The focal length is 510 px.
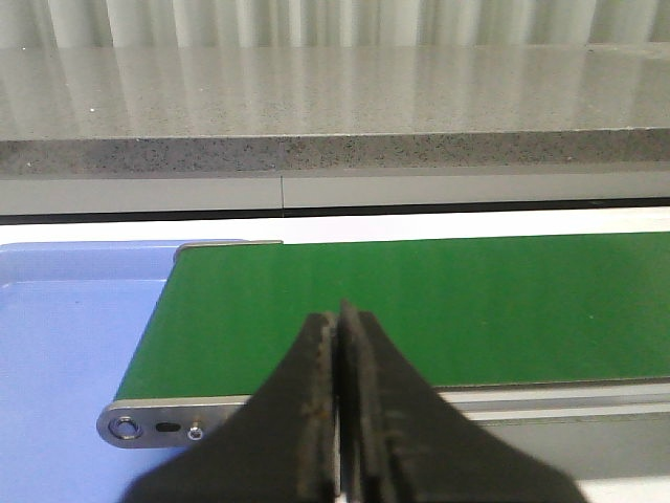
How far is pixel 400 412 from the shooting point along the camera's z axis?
7.1 centimetres

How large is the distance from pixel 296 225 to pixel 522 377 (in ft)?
1.13

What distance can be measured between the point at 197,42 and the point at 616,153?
2.590 feet

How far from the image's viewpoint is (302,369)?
0.283 feet

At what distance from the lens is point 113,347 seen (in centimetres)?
38.6

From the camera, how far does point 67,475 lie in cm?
29.4

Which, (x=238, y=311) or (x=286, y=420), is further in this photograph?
(x=238, y=311)

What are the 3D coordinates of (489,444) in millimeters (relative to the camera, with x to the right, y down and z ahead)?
(19, 26, 63)

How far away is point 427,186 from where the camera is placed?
1.926 ft

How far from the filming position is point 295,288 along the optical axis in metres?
0.34

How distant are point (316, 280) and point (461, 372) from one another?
117 millimetres

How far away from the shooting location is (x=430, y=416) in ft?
0.23

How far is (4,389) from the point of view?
13.73 inches

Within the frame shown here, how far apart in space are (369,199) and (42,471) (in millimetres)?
400

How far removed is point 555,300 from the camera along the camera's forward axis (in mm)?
319

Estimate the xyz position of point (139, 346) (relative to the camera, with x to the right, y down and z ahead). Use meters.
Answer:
(-0.110, 0.066, 0.291)

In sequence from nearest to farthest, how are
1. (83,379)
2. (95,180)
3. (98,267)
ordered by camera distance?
(83,379) → (98,267) → (95,180)

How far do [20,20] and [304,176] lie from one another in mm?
815

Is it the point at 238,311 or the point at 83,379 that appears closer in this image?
the point at 238,311

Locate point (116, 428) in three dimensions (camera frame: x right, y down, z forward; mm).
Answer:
(-107, 97, 252)

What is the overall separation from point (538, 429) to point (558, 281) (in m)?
0.10

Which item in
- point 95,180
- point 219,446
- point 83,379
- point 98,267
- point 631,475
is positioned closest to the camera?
point 219,446

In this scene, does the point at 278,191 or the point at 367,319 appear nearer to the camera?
the point at 367,319
